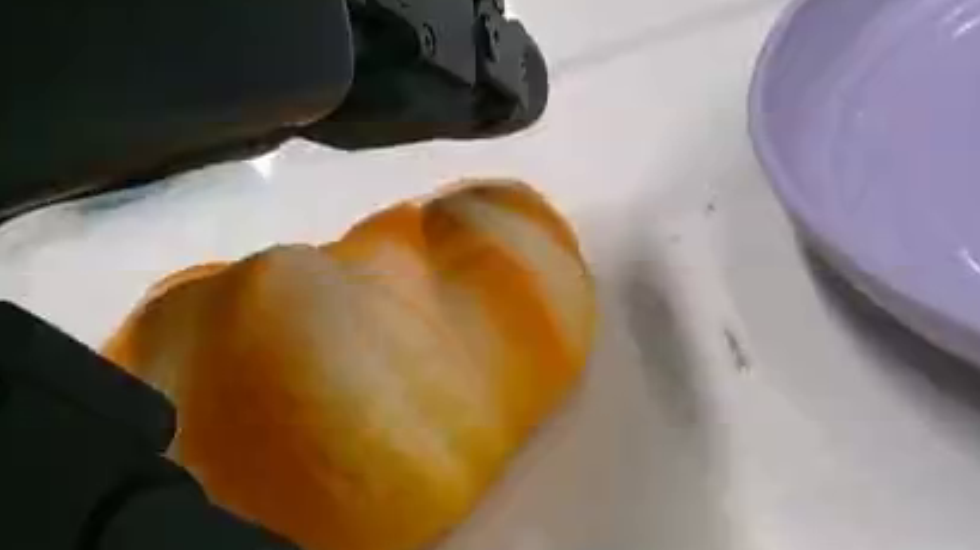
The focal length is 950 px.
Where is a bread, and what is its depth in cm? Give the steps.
Pixel: (369, 388)
Edge pixels: (309, 245), (481, 501)
Apparent span = sqrt((481 - 309)^2 + (501 - 245)^2) = 308 px
Actual span ≈ 5.2 cm
Depth = focal length * actual span / apparent span = 950 * 5.2 / 308 = 16.0 cm
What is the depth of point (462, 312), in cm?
16.0
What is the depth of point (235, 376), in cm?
14.6
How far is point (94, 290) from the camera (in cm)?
29.6
